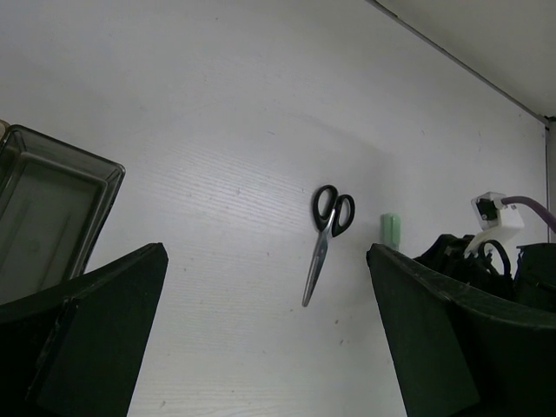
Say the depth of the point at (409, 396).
4.2 in
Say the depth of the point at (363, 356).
17.8 in
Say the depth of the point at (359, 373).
17.5 in
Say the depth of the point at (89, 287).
3.7 in
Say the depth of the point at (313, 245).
16.9 in
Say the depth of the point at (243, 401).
14.3 in
